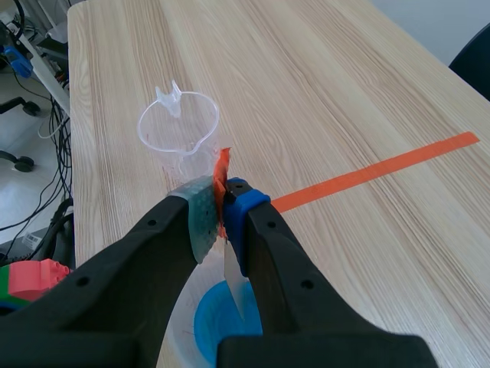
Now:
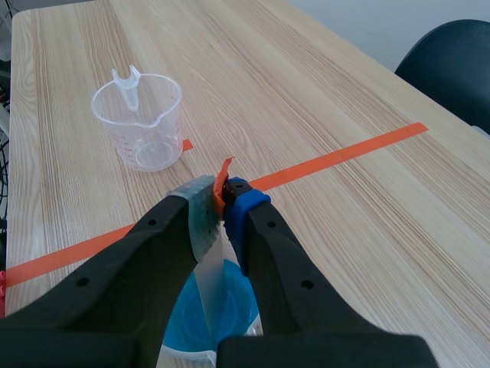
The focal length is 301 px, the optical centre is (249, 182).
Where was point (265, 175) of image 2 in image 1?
[298, 190]
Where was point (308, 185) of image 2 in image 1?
[340, 202]
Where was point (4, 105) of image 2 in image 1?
[63, 85]
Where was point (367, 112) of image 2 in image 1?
[412, 118]
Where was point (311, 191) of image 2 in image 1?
[342, 209]
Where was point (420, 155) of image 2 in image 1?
[465, 171]
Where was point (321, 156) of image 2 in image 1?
[356, 170]
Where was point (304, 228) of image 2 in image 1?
[332, 248]
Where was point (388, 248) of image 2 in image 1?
[414, 274]
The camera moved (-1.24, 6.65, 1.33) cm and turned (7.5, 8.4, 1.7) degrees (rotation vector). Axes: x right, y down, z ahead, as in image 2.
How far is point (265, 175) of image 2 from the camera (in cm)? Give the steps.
In image 1: (298, 190)
Lens distortion: small
Without the rotation = (298, 190) rotated by (-7.5, -8.4, -1.7) degrees = (255, 229)
Disparity in y = 229 - 175 = 54 px
Pixels from centre = 229 - 182 = 47 px
Depth = (focal length · move down - pixels from centre · move ahead) / disparity = (301 · 6.65 - 47 · 1.33) / 54 = (2001.65 - 62.51) / 54 = 1939.14 / 54 = 35.9 cm
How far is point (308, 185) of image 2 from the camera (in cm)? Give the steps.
In image 1: (340, 202)
Lens distortion: small
Without the rotation = (340, 202) rotated by (-7.5, -8.4, -1.7) degrees = (296, 239)
Disparity in y = 239 - 185 = 54 px
Pixels from centre = 239 - 182 = 57 px
Depth = (focal length · move down - pixels from centre · move ahead) / disparity = (301 · 6.65 - 57 · 1.33) / 54 = (2001.65 - 75.81) / 54 = 1925.84 / 54 = 35.7 cm
